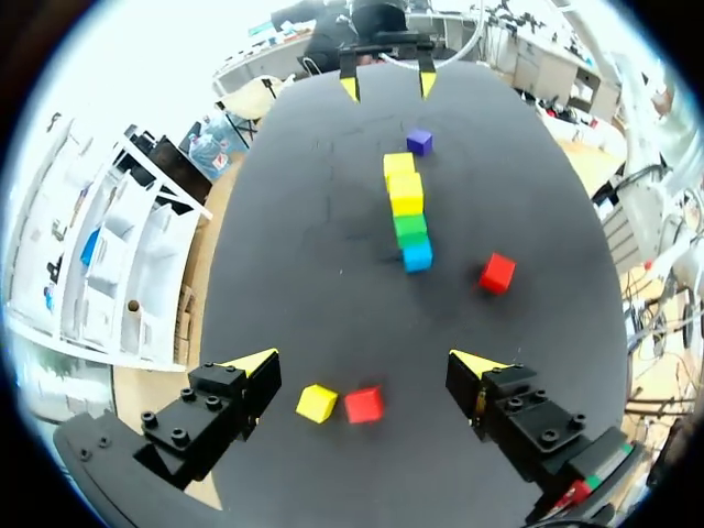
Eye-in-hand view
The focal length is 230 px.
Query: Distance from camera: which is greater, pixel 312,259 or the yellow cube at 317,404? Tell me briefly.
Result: Pixel 312,259, it's more distant.
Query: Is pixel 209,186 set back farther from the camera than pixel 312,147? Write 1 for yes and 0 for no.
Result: 1
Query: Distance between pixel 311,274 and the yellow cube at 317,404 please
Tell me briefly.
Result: About 16.2cm.
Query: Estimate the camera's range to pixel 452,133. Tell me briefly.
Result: 34.2cm, roughly.
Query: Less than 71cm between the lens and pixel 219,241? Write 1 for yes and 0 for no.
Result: 1
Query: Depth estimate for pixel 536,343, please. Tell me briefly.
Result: About 20.8cm from the camera.
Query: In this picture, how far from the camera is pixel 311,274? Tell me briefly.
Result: About 29.7cm from the camera.
